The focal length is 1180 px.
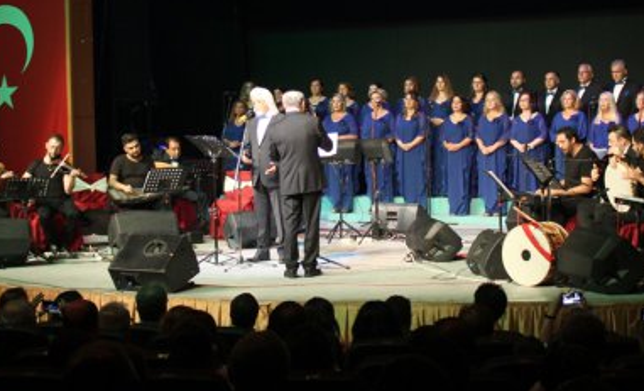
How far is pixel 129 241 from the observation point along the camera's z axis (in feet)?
30.5

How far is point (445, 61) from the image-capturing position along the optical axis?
1659 cm

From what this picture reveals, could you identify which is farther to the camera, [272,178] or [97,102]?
[97,102]

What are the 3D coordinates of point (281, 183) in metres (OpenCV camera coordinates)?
(-0.33, -0.10, 9.53)

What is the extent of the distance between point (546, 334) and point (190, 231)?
6.85 metres

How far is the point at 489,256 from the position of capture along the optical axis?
931cm

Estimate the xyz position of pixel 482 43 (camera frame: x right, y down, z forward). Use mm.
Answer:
(2226, -2108, 16276)

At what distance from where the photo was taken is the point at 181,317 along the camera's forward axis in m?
5.18

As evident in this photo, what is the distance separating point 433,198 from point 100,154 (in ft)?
14.4

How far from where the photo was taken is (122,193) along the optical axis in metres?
11.4

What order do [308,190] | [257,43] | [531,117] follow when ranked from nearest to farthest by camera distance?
[308,190] < [531,117] < [257,43]

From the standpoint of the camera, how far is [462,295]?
8.63m

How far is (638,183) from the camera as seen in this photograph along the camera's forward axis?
9.58m

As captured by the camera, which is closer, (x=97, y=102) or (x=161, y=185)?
(x=161, y=185)

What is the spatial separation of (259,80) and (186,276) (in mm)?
9353

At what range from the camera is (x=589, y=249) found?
8465 mm

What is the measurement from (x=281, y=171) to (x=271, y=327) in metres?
4.44

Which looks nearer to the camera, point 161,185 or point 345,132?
point 161,185

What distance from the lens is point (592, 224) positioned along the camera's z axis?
942 centimetres

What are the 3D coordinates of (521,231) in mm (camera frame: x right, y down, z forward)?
(1511, 269, 8912)

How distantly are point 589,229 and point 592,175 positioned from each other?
1.56 m

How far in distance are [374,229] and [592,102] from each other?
10.8ft

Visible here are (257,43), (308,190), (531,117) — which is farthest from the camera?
(257,43)
